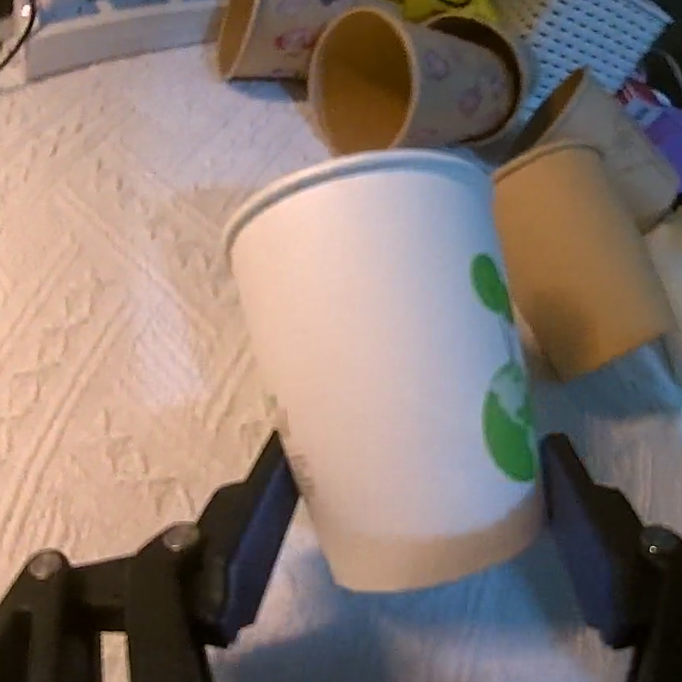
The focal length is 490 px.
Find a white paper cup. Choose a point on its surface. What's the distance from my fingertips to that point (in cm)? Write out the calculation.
Where the fingertips would meet: pixel (413, 449), depth ≈ 13.1 cm
White paper cup: pixel (368, 264), depth ≈ 8.7 cm
Ahead = object depth - fingertip depth = 8.7 - 13.1 = -4.4 cm
Right of the fingertips ≈ -0.8 cm
Down from the fingertips ≈ -4.5 cm
Distance = √(ahead² + right² + down²) = √((-4.4)² + (-0.8)² + (-4.5)²) = 6.3 cm
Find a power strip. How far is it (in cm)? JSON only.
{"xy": [132, 18], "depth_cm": 18.8}
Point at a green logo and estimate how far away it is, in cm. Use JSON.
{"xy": [506, 409], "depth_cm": 9.3}
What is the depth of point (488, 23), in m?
0.21
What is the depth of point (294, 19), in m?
0.19
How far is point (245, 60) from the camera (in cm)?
20.2
